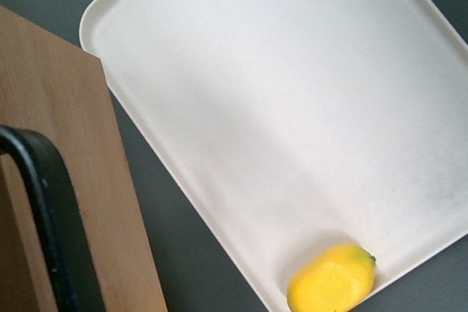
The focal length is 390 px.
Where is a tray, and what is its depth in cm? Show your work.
Position in the image: (317, 110)
Opposite edges: (180, 185), (432, 5)
Span in the image = sqrt((432 - 180)^2 + (185 - 5)^2) = 310 px
Real span: about 26.8 cm
Distance = focal length * real span / span in the image = 390 * 26.8 / 310 = 33.7 cm
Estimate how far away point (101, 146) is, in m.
0.198
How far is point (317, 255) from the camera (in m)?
0.355
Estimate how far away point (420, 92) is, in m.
0.324
